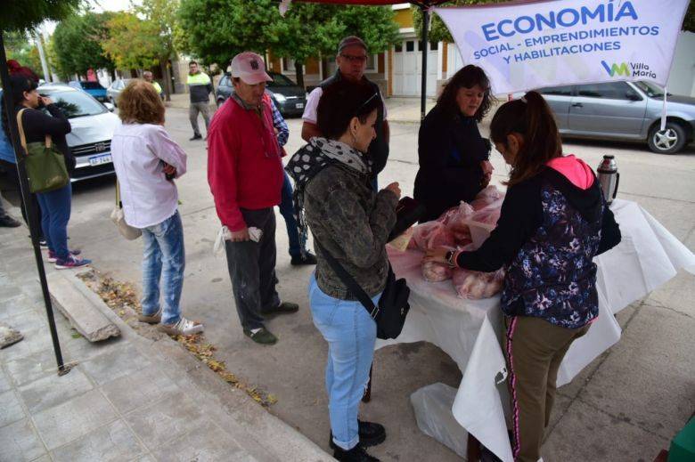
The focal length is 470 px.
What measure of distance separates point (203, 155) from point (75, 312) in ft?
23.1

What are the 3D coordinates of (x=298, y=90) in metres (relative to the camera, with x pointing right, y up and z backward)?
(-1.61, 4.59, -15.20)

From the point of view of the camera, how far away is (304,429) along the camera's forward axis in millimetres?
2600

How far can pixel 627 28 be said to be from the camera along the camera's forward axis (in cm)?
229

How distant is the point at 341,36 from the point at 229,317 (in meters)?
15.4

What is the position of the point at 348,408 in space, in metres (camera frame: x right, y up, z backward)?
(0.01, -0.81, -2.13)

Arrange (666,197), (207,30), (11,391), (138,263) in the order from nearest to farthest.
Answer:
(11,391) → (138,263) → (666,197) → (207,30)

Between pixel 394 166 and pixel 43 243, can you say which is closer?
pixel 43 243

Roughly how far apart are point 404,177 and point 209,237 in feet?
11.3

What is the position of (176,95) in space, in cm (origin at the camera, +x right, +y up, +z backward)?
(-1090, 865, -2978)

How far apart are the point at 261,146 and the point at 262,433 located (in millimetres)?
1696

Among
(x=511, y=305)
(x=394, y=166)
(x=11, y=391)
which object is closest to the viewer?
(x=511, y=305)

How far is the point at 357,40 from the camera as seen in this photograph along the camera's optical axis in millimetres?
3641

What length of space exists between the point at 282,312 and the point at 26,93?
298cm

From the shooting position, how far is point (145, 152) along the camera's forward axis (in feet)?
9.70

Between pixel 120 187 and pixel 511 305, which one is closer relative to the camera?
pixel 511 305

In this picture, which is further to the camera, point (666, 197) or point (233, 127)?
point (666, 197)

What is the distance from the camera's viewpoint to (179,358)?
3.11 metres

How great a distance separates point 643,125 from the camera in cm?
870

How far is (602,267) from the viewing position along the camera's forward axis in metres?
2.67

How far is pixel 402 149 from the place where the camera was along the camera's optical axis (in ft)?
32.6

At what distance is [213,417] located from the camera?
8.16 ft

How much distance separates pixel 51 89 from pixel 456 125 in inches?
330
